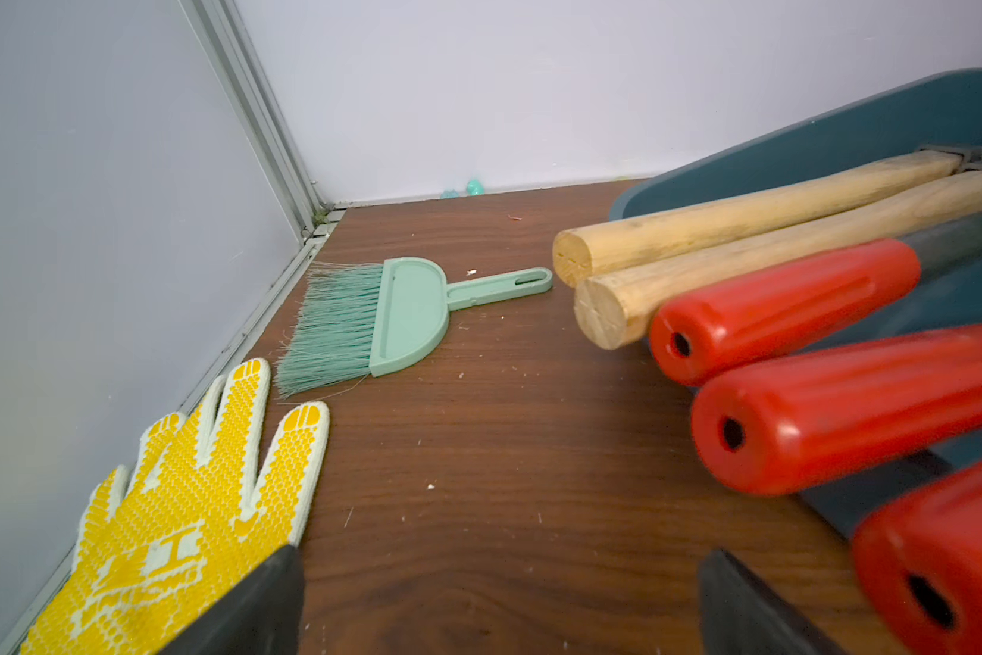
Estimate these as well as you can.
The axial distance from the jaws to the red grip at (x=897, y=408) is 0.9 centimetres.
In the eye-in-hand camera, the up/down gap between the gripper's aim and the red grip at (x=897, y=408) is 3.4 centimetres up.
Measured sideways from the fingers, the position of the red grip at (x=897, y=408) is 8.9 centimetres to the right.
